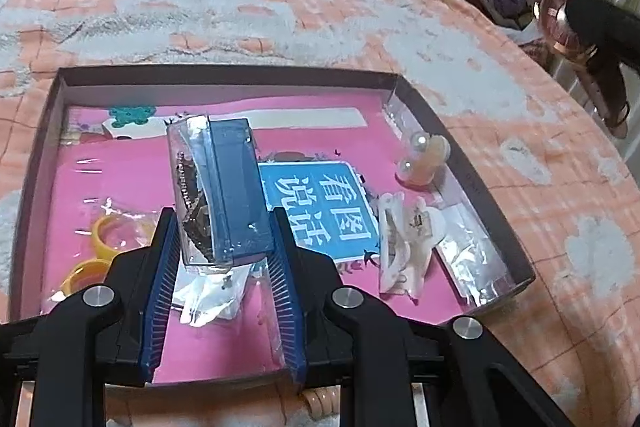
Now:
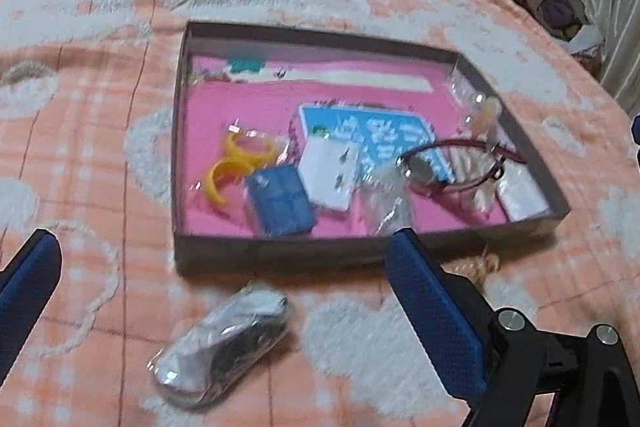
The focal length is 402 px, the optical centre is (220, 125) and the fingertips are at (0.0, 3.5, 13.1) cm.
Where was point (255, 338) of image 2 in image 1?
out of view
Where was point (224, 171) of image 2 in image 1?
[88, 272]
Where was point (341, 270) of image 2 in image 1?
[231, 393]
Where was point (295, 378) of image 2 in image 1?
out of view
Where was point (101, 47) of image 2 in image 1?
out of view
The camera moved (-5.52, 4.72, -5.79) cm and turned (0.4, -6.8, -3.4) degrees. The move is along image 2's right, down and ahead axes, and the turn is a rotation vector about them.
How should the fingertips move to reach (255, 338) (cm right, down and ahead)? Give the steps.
In image 1: out of view, so can't triangulate
Depth: about 17.4 cm
Right of the camera: about 1.7 cm
Down from the camera: about 10.3 cm
From the fingertips = (right, down, depth) - fingertips = (1.7, 10.3, 17.4) - (0.0, 3.5, 13.1) = (1.7, 6.8, 4.3) cm
Is that point where the fingertips would close? no
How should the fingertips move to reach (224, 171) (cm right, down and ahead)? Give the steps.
In image 1: (88, 272)
Lens distortion: too large to triangulate
Depth: about 25.9 cm
Right of the camera = (x - centre x) * depth / focal length = (224 - 220) * 25.9 / 402 = 0.3 cm
Down from the camera = (y - centre y) * depth / focal length = (171 - 125) * 25.9 / 402 = 3.0 cm
From the fingertips = (right, down, depth) - fingertips = (0.3, 3.0, 25.9) - (0.0, 3.5, 13.1) = (0.3, -0.5, 12.8) cm
Is that point where the fingertips would close? no
